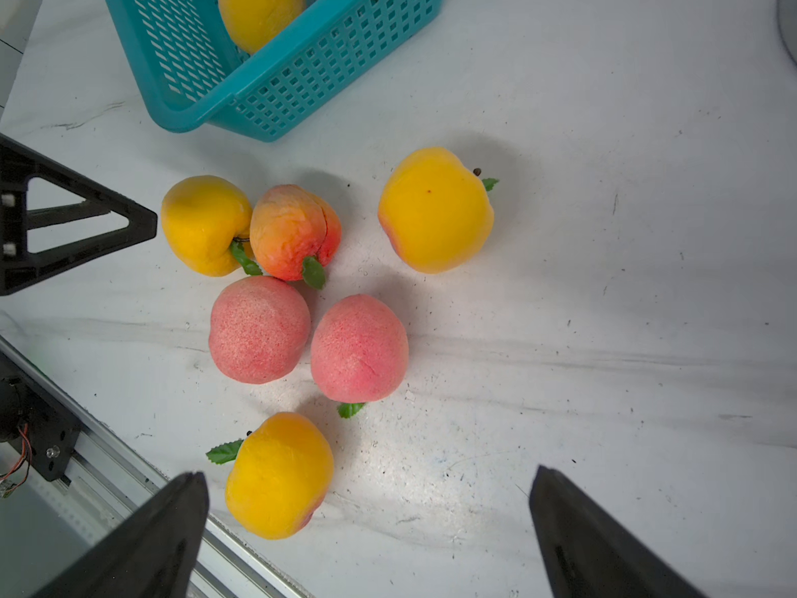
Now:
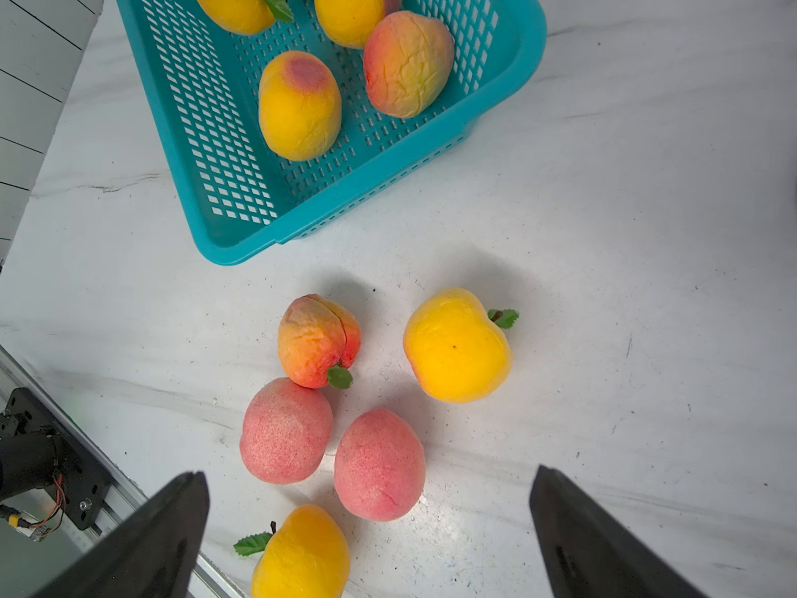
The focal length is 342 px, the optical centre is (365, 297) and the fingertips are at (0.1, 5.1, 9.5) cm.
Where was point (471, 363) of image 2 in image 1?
[448, 206]
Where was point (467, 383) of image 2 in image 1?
[445, 231]
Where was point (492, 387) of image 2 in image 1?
[473, 247]
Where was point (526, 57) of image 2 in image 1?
out of view
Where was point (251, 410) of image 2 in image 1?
[219, 298]
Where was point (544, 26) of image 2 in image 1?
out of view
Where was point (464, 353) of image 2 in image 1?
[440, 196]
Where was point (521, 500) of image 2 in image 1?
[512, 380]
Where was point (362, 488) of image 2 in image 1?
[339, 360]
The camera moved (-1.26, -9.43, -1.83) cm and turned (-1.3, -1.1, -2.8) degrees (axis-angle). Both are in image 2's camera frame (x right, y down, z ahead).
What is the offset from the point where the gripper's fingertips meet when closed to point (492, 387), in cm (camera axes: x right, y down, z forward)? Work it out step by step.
Same point in image 1: (473, 247)
Lens distortion: small
Without the rotation = (473, 247) rotated by (1.3, 1.1, 2.8) degrees = (483, 244)
Disparity in y = 244 - 387 = -143 px
Pixels from centre = 244 - 297 = -53 px
Depth = (focal length * move down - pixels from centre * move ahead) / disparity = (342 * (-9.43) - (-53) * (-1.83)) / (-143) = (-3225.06 - 96.99) / (-143) = -3322.05 / (-143) = 23.2 cm
Right of the camera: about 8.6 cm
Down from the camera: about 5.7 cm
From the fingertips = (right, down, depth) - fingertips = (8.6, 5.7, 23.2) - (0.1, 5.1, 9.5) = (8.5, 0.6, 13.7) cm
Between the fingers? no
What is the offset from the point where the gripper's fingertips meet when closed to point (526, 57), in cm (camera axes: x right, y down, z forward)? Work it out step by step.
Same point in image 1: out of view, so can't triangulate
Depth: about 19.5 cm
Right of the camera: about 9.2 cm
Down from the camera: about -12.8 cm
From the fingertips = (right, down, depth) - fingertips = (9.2, -12.8, 19.5) - (0.1, 5.1, 9.5) = (9.1, -17.9, 10.0) cm
Between the fingers? no
